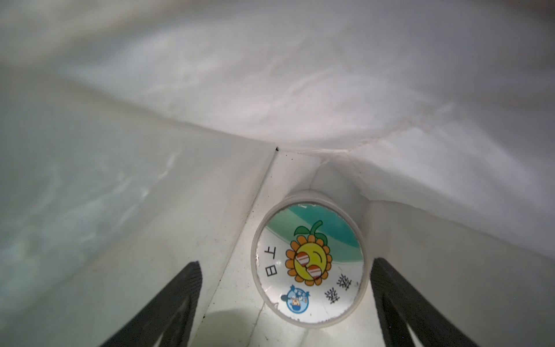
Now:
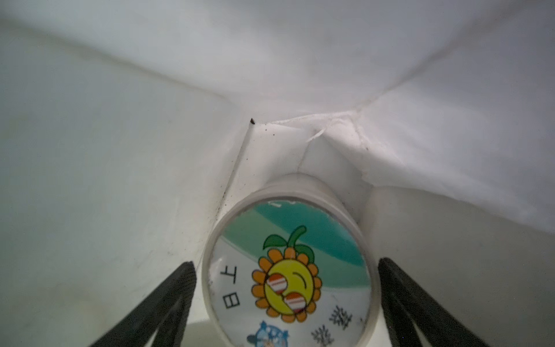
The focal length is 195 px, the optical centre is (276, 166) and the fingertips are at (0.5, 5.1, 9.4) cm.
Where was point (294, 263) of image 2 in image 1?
[314, 245]
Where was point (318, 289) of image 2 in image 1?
[330, 263]
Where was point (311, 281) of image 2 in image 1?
[325, 257]
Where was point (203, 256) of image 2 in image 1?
[252, 240]
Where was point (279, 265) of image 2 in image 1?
[304, 246]
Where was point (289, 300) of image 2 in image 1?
[310, 270]
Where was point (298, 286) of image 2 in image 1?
[316, 261]
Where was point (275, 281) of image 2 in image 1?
[301, 257]
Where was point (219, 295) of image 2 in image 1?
[262, 267]
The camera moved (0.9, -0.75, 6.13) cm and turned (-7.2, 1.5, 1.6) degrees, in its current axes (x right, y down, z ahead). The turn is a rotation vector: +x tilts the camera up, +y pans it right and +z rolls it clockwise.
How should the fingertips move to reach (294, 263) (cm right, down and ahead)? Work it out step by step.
Same point in image 1: (314, 245)
Lens distortion: small
Corrected for the turn = (314, 245) rotated by (7.2, -1.5, -1.6) degrees = (309, 216)
Disparity in y = 216 - 263 = -47 px
Pixels from centre = 216 - 166 = 50 px
Depth = (focal length × move down - pixels from centre × move ahead) / disparity = (195 × (-0.75) - 50 × 6.13) / (-47) = (-146.25 - 306.5) / (-47) = -452.75 / (-47) = 9.6 cm
Right of the camera ≈ 0.9 cm
Down from the camera ≈ 4.5 cm
From the fingertips = (right, down, depth) - fingertips = (0.9, 4.5, 9.6) - (0.5, 5.1, 9.4) = (0.4, -0.6, 0.2) cm
Between the fingers? yes
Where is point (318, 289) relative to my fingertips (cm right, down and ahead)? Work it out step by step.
Same point in image 1: (330, 263)
Lens distortion: small
Corrected for the turn = (330, 263) rotated by (7.2, -1.5, -1.6) degrees = (324, 232)
Disparity in y = 232 - 289 = -57 px
Pixels from centre = 232 - 166 = 66 px
Depth = (focal length × move down - pixels from centre × move ahead) / disparity = (195 × (-0.75) - 66 × 6.13) / (-57) = (-146.25 - 404.58) / (-57) = -550.83 / (-57) = 9.7 cm
Right of the camera ≈ 2.1 cm
Down from the camera ≈ 5.7 cm
From the fingertips = (right, down, depth) - fingertips = (2.1, 5.7, 9.7) - (0.5, 5.1, 9.4) = (1.6, 0.6, 0.3) cm
Between the fingers? yes
